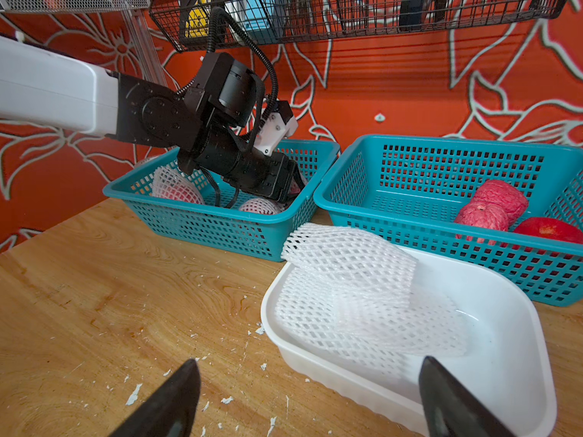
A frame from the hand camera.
How much reach is still needed along the approach axis to get level with the white tray at (502, 370)? A rough figure will do.
Answer: Approximately 10 cm.
teleop check: sideways distance from claw to the white tray at (502, 370)? A rough figure will do.
Answer: That's 18 cm to the right.
